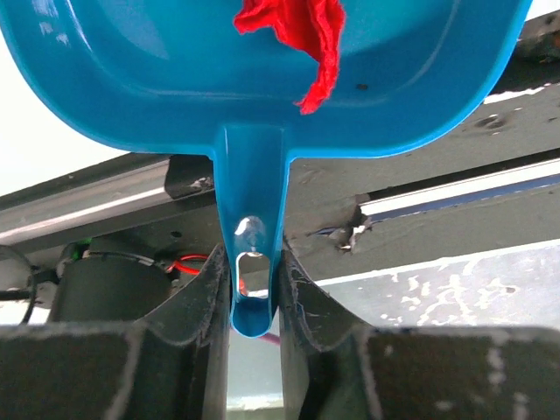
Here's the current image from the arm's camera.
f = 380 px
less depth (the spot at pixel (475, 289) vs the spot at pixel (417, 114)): spot at pixel (417, 114)
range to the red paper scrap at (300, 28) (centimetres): 10
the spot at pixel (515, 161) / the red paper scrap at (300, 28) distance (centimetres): 13
